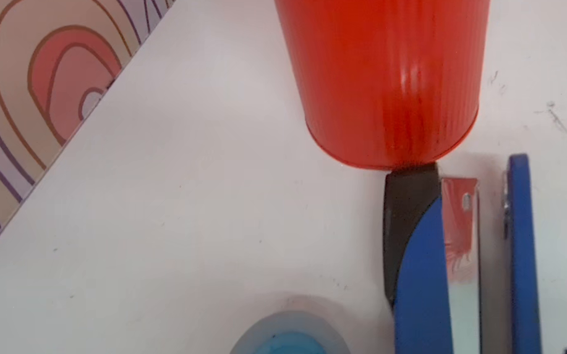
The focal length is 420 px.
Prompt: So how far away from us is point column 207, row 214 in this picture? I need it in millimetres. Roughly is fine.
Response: 234 millimetres.

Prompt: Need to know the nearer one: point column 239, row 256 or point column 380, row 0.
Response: Point column 380, row 0.

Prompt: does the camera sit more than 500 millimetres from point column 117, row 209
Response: No.

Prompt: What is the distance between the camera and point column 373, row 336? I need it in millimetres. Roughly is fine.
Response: 173 millimetres.

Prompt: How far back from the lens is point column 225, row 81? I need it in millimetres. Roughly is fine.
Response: 301 millimetres.

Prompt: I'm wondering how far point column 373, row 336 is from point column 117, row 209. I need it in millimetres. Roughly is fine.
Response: 161 millimetres.

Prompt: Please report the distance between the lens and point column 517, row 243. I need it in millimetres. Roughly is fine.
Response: 145 millimetres.

